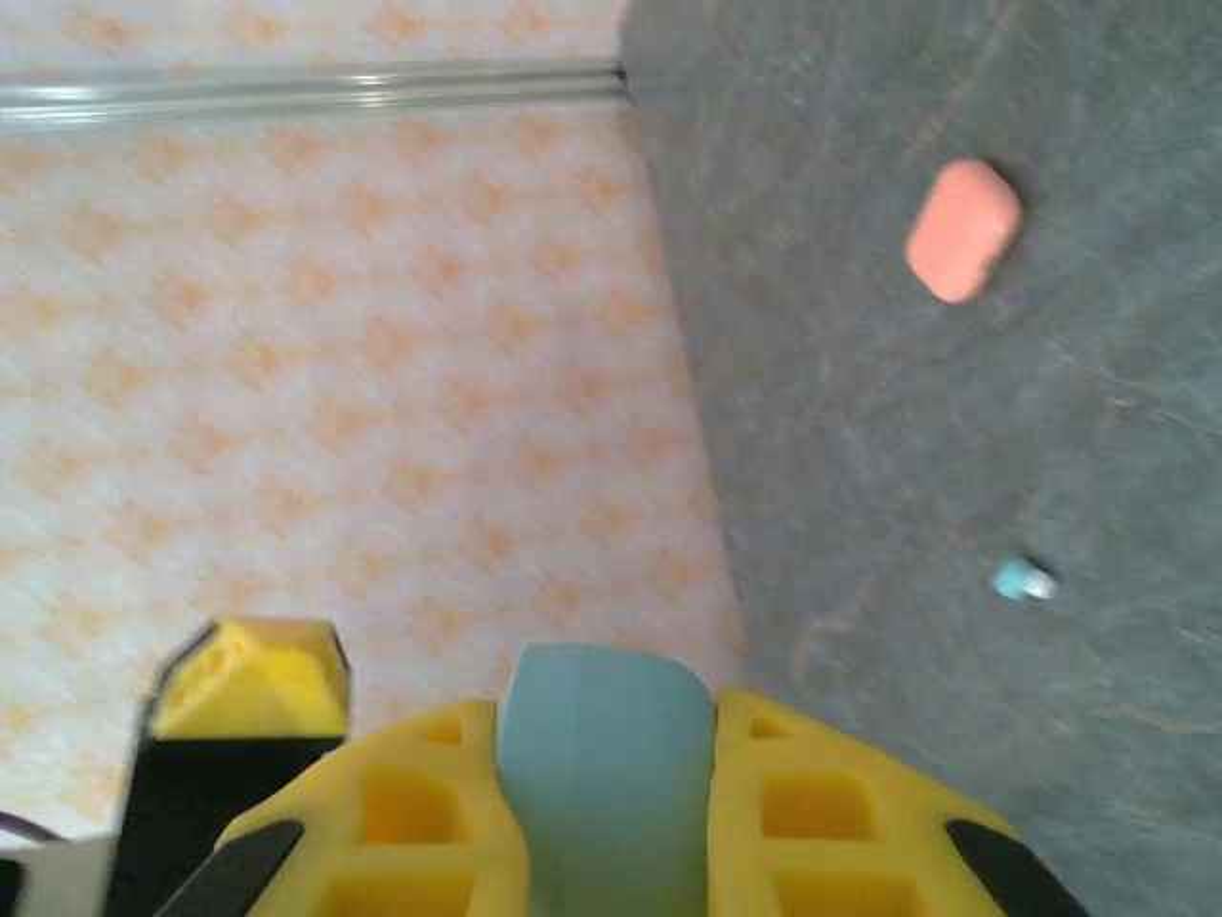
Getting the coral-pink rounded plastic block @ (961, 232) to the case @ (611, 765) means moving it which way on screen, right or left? left
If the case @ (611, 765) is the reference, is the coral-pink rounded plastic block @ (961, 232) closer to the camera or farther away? farther
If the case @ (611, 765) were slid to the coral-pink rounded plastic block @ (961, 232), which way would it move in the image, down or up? up
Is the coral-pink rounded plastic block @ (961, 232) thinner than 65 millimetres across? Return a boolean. true
